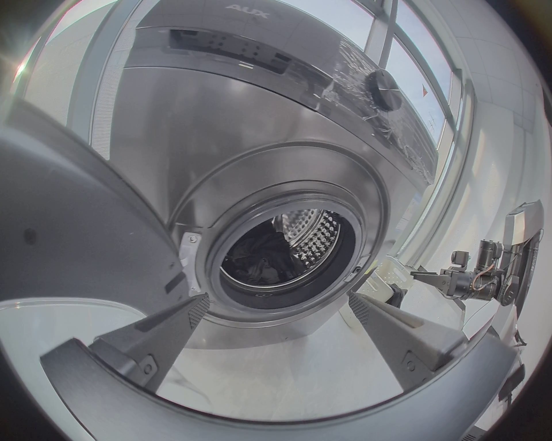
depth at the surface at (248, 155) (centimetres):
14.9
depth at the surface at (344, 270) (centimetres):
33.7
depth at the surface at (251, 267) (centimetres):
46.1
